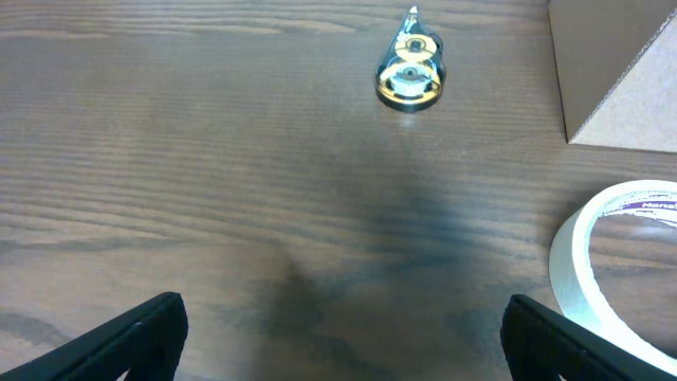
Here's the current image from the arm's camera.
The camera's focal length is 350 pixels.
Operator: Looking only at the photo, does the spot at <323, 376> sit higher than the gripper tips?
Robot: No.
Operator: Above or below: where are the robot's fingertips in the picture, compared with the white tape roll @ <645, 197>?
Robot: The robot's fingertips appear below the white tape roll @ <645, 197> in the picture.
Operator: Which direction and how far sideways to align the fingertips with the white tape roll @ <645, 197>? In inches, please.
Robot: Best guess: 5.9 inches right.
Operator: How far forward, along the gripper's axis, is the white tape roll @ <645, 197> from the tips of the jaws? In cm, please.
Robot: 7.8 centimetres.
